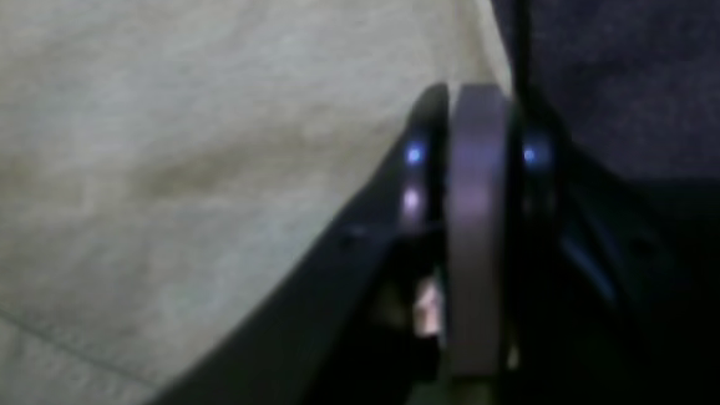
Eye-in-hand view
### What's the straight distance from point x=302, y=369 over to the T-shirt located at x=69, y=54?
11.9 centimetres

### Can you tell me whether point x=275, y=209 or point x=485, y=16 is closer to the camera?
point x=485, y=16

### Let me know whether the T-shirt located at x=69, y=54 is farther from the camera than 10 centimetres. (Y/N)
Y

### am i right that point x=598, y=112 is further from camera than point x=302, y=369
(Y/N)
Y

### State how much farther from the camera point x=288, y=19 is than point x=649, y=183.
2.6 centimetres

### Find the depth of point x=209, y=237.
15.1 centimetres

